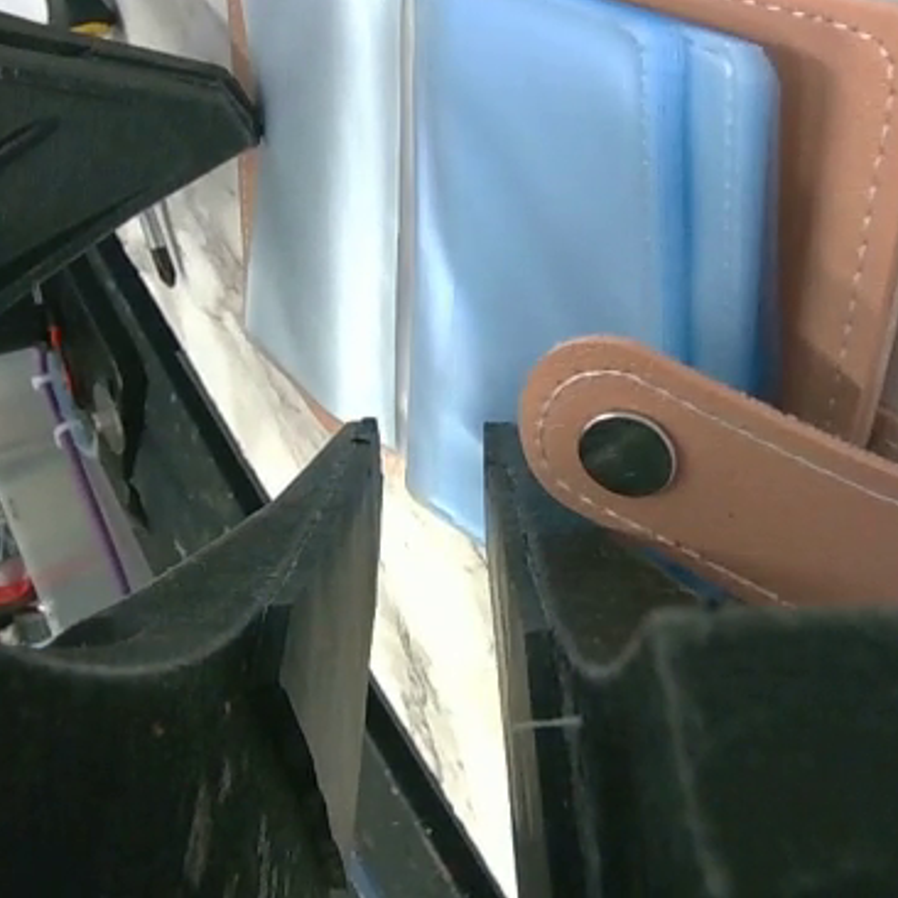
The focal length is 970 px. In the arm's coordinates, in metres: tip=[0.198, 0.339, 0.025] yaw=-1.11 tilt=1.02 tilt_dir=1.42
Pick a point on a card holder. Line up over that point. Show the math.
Card holder: pixel (820, 501)
Where the gripper would land: (466, 433)
Offset right in the image ≈ 0.068 m
Offset up in the image ≈ 0.022 m (as if seen from straight overhead; perspective puts the point's pixel below the landing spot)
Image right, in the arm's axes = (cos(yaw), sin(yaw)) = (cos(-1.11), sin(-1.11)) = (0.445, -0.896)
Image up, in the arm's axes = (-sin(yaw), cos(yaw)) = (0.896, 0.445)
Move = offset right × image right + offset up × image up = 0.068 × (0.445, -0.896) + 0.022 × (0.896, 0.445) = (0.050, -0.051) m
Goal = tip + move = (0.198, 0.339) + (0.050, -0.051) = (0.248, 0.288) m
Distance to move = √(0.050² + (-0.051)²) = 0.071 m
Lined up already (within 0.02 m)? 0.071 ≥ 0.02, so no
